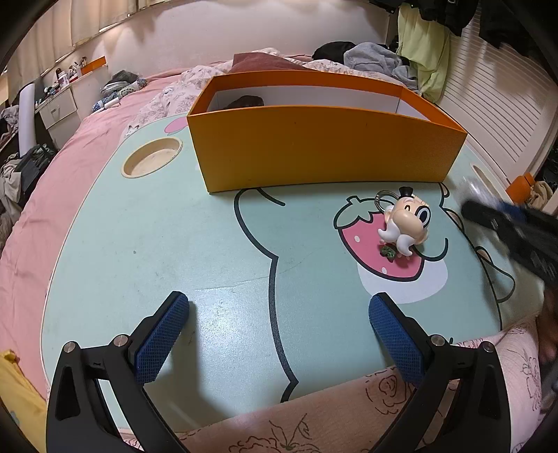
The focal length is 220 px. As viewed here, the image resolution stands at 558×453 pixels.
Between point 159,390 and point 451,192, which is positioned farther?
point 451,192

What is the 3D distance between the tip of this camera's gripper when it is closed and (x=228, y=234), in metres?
0.048

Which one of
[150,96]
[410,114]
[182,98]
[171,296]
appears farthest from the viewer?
[150,96]

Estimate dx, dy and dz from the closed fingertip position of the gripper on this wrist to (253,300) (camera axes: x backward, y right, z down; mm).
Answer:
(16, -13, 2)

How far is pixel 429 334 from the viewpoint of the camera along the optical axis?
0.096 meters

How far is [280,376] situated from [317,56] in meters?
1.352

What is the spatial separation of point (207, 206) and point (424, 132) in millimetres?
182

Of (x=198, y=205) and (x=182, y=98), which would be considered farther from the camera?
(x=182, y=98)

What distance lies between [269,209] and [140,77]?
1526 mm

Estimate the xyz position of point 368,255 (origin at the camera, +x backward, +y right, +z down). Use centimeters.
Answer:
(-13.1, 6.0, 1.4)

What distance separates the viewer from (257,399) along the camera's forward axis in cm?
8.2

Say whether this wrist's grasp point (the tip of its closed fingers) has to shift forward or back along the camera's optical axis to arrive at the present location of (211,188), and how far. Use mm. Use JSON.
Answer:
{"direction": "forward", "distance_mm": 28}

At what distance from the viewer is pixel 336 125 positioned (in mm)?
123

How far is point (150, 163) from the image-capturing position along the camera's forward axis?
201 mm

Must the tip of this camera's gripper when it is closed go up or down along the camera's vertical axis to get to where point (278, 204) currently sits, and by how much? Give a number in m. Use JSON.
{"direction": "up", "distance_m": 0.056}

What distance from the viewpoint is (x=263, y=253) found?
0.132 meters

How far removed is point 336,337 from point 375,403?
0.043 m

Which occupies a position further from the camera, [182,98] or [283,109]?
[182,98]

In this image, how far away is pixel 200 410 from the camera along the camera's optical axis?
76 mm

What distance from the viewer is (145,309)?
0.108m

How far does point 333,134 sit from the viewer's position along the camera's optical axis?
0.130 meters

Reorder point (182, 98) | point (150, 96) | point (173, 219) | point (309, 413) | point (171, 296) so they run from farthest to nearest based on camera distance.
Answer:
point (150, 96), point (182, 98), point (173, 219), point (171, 296), point (309, 413)

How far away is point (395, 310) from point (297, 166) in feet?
0.377

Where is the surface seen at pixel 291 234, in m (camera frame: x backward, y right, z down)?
(-0.140, 0.009, 0.001)

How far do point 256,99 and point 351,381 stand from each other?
0.811 ft

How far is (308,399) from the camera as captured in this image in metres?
0.074

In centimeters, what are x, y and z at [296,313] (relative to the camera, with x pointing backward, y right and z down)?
(-11.0, 1.0, 4.3)
